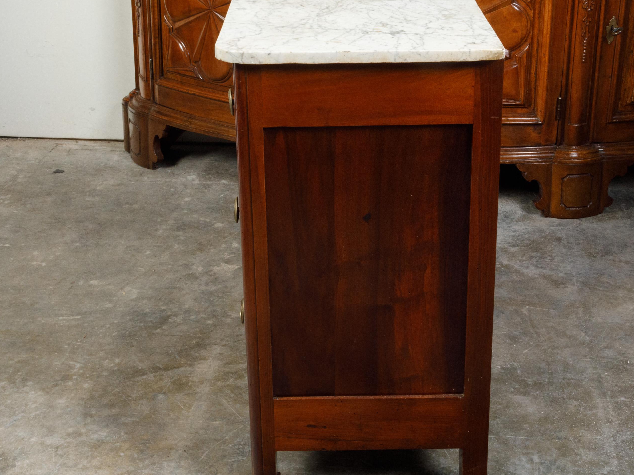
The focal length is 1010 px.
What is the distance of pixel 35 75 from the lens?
388cm

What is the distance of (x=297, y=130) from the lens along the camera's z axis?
67.5 inches

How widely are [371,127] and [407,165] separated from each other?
99mm

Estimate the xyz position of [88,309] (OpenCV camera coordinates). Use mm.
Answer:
(-610, 193, 2702)

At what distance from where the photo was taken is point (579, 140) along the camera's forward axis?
318 cm

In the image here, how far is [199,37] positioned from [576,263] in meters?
1.41

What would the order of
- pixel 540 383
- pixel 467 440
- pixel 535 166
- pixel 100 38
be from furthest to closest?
1. pixel 100 38
2. pixel 535 166
3. pixel 540 383
4. pixel 467 440

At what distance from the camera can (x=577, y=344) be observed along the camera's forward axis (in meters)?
2.52

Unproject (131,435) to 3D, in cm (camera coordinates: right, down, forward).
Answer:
(-40, 43, 218)

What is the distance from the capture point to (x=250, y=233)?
70.4 inches

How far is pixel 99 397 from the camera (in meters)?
2.32

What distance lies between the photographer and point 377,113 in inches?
66.5

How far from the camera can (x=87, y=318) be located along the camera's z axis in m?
2.66

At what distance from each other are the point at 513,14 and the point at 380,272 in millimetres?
1507

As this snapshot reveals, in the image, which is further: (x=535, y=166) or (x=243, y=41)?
(x=535, y=166)

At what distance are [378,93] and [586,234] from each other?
1.66m

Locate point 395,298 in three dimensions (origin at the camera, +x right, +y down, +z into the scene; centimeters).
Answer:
(14, 11, 186)

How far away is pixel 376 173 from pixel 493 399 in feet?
2.58

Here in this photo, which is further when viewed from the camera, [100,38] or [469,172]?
[100,38]

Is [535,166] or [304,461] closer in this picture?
[304,461]

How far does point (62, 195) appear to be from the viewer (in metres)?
3.44

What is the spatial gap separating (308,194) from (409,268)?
234mm

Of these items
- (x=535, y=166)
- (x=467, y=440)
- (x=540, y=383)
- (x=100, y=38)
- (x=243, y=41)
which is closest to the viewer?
(x=243, y=41)
